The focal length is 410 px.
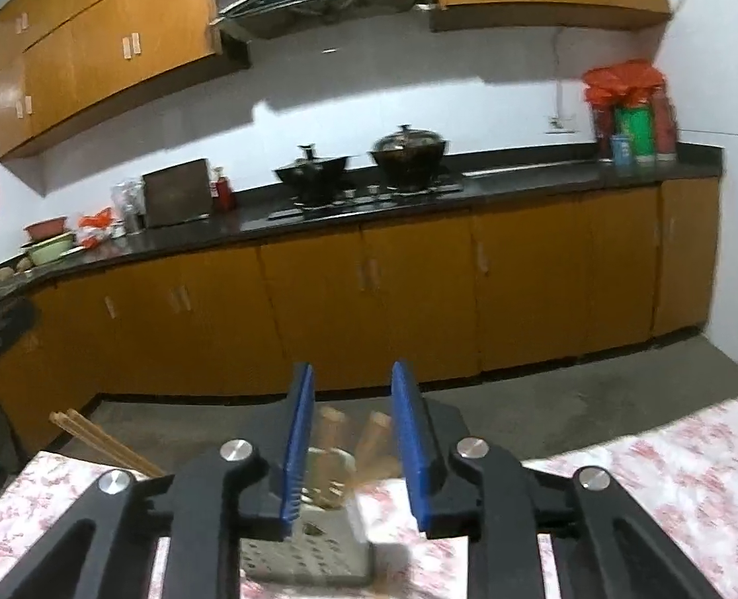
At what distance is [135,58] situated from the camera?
52.81 inches

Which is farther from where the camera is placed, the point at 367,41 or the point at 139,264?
the point at 367,41

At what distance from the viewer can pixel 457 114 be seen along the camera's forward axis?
171.9 centimetres

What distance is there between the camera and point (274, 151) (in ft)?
6.036

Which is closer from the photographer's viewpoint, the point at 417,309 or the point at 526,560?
the point at 526,560

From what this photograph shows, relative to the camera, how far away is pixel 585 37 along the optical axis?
59.14 inches

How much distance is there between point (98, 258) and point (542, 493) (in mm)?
1954

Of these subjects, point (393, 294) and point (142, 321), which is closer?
point (393, 294)

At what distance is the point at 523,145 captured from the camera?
5.723ft

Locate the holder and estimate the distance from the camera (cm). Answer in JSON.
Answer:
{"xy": [309, 560], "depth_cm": 30.2}

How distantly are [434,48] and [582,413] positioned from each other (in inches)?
65.98

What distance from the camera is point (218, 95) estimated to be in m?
1.749

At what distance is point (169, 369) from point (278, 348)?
57.3cm

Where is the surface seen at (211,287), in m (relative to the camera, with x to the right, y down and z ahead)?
(-0.609, -0.043, 1.498)

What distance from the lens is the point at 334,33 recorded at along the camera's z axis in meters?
1.612

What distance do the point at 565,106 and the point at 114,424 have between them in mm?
2702

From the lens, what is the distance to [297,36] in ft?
5.326

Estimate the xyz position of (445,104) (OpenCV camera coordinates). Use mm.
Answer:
(362, -898, 1707)
